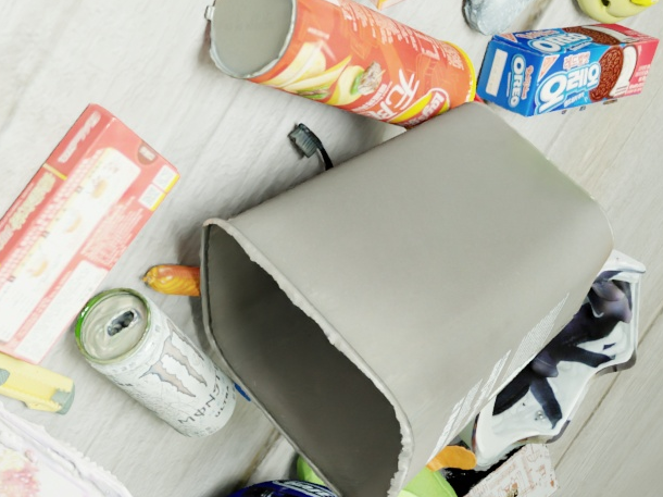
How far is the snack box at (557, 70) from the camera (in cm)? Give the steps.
Opposite edges: (478, 78), (652, 61)
True span: about 15.7 cm
Span in pixels = sqrt((652 - 478)^2 + (78 - 61)^2) = 175 px
Focal length: about 1000 px
Distance from the camera = focal length * true span / span in pixels = 1000 * 15.7 / 175 = 89.7 cm
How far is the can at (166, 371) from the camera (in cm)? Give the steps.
Opposite edges: (90, 300), (219, 430)
True span: about 12.9 cm
Span in pixels = sqrt((219 - 90)^2 + (430 - 300)^2) = 183 px
Distance from the camera = focal length * true span / span in pixels = 1000 * 12.9 / 183 = 70.5 cm
